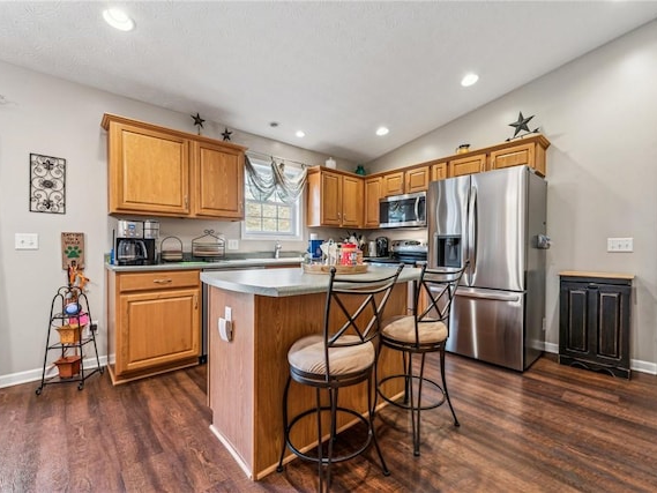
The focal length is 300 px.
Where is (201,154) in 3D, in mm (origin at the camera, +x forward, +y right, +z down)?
(3158, -1290, -945)

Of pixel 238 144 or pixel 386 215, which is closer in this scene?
pixel 238 144

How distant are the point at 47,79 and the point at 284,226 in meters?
2.71

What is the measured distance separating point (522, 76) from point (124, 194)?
4.17 m

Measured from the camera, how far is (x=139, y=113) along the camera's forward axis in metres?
3.09

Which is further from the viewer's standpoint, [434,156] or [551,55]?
[434,156]

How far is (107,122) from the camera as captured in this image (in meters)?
2.72

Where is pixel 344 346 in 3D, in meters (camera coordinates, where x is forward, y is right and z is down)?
(1.34, 0.07, 0.44)

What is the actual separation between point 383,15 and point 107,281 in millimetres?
3273

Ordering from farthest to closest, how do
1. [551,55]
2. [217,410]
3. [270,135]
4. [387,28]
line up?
[270,135]
[551,55]
[387,28]
[217,410]

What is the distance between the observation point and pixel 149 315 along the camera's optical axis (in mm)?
2608

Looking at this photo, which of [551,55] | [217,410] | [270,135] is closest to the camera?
[217,410]

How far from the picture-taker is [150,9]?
2.08 m

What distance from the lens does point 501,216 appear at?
2833 millimetres

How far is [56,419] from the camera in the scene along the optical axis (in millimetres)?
2001

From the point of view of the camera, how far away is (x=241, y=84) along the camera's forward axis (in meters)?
2.96

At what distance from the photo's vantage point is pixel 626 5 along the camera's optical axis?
246 cm

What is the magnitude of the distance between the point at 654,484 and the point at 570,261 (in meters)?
2.19

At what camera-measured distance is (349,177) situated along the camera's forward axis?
4671mm

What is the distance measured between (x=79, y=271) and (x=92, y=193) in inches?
28.3

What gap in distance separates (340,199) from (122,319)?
302cm

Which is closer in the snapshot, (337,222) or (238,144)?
(238,144)

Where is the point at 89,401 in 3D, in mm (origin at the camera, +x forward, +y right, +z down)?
(2244, -1709, 1109)
